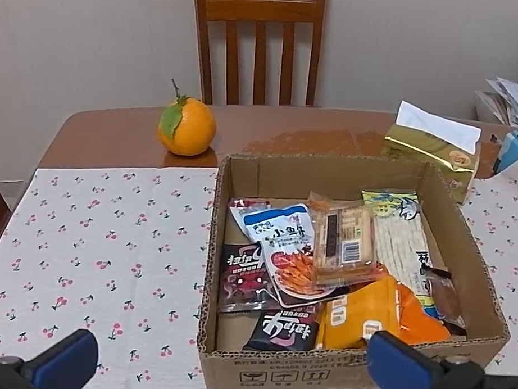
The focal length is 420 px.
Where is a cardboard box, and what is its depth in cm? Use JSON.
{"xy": [232, 371], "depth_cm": 30.3}
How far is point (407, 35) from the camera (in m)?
1.18
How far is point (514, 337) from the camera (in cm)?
36.6
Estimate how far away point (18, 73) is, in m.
1.29
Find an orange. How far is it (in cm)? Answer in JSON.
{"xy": [185, 130], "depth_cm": 54.6}
